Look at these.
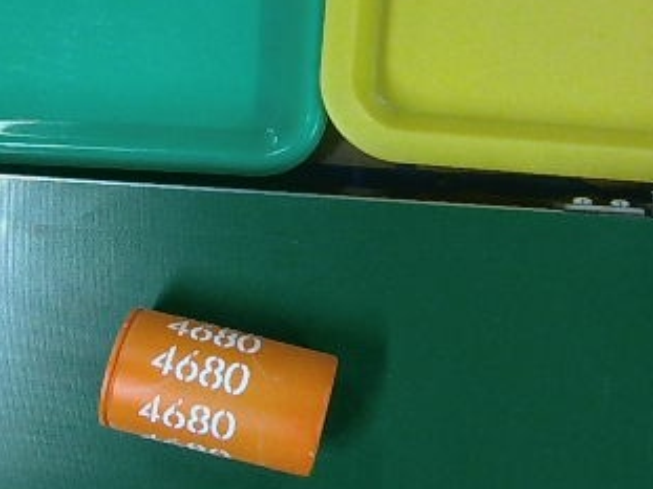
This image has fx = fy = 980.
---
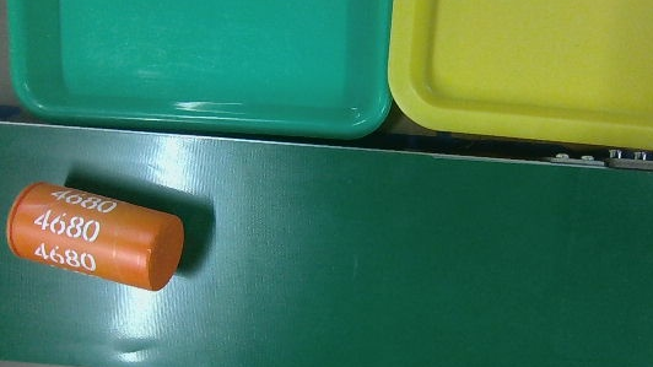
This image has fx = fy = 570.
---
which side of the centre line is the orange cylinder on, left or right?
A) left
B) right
A) left
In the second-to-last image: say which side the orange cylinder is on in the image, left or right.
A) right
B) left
B) left
